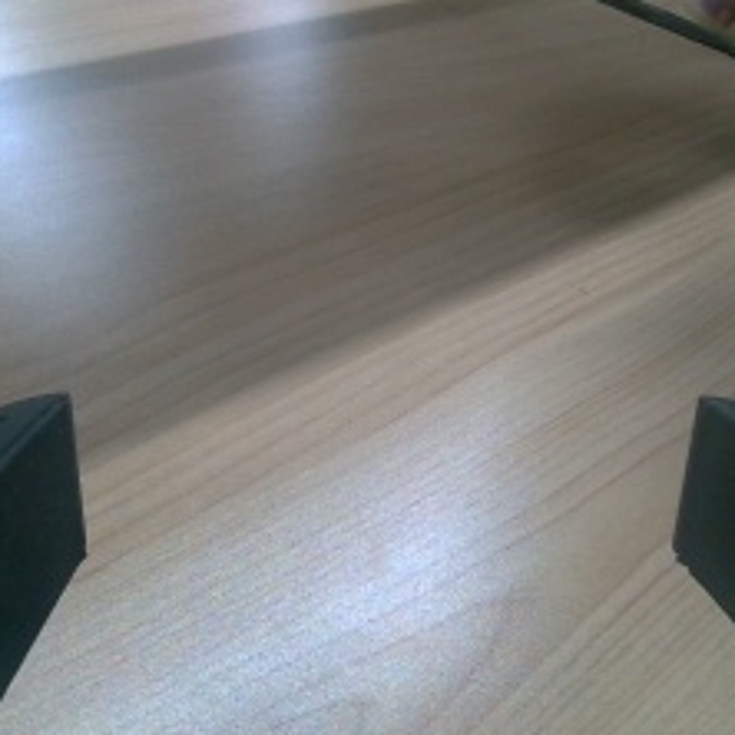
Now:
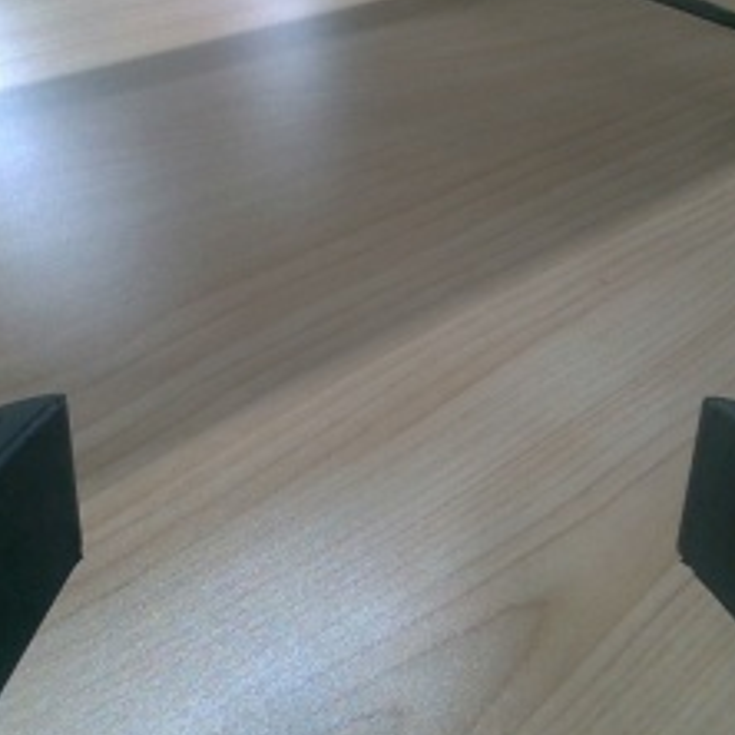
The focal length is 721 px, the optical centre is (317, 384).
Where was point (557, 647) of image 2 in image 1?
[521, 644]
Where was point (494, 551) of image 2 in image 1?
[464, 549]
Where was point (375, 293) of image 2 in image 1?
[358, 293]
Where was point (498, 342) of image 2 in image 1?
[477, 346]
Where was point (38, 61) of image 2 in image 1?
[33, 52]
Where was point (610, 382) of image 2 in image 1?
[585, 389]
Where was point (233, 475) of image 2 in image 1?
[210, 466]
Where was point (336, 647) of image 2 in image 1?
[304, 637]
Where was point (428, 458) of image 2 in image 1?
[403, 457]
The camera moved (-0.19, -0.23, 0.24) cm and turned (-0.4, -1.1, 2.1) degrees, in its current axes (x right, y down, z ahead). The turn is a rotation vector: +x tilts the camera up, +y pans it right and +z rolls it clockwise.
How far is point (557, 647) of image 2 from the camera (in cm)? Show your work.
In image 1: (521, 644)
Lens distortion: small
Without the rotation = (521, 644) rotated by (0.4, 1.1, -2.1) degrees = (545, 632)
Shift in y = 632 − 647 = -15 px
Pixels from centre = 632 − 384 = 248 px
Depth = (focal length × move down − pixels from centre × move ahead) ÷ shift = (721 × (-0.23) − 248 × 0.24) ÷ (-15) = (-165.83 − 59.52) ÷ (-15) = -225.35 ÷ (-15) = 15.0 cm
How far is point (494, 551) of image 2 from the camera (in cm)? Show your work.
In image 1: (464, 549)
Lens distortion: small
Without the rotation = (464, 549) rotated by (0.4, 1.1, -2.1) degrees = (484, 539)
Shift in y = 539 − 551 = -12 px
Pixels from centre = 539 − 384 = 155 px
Depth = (focal length × move down − pixels from centre × move ahead) ÷ shift = (721 × (-0.23) − 155 × 0.24) ÷ (-12) = (-165.83 − 37.2) ÷ (-12) = -203.03 ÷ (-12) = 16.9 cm
